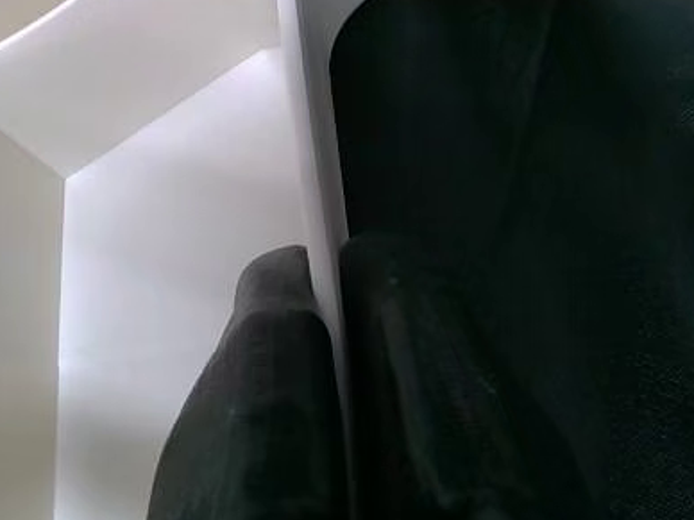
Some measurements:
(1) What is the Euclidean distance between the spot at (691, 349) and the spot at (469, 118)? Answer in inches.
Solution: About 1.8 inches apart.
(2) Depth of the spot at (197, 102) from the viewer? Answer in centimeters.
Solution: 13.8 centimeters from the camera.
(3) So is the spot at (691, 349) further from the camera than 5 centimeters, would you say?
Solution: yes
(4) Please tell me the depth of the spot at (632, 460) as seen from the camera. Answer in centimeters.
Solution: Somewhere near 9.7 centimeters.
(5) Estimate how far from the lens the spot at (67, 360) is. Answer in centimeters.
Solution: I'd say 12.6 centimeters.
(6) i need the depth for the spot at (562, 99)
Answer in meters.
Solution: Roughly 0.114 meters.
